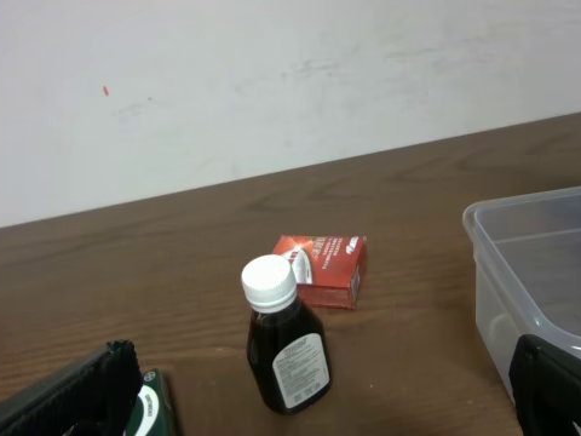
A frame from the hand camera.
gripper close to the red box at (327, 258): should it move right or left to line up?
Right.
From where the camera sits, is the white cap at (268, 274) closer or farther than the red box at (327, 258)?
Closer.
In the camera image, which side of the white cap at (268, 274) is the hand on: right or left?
Right.
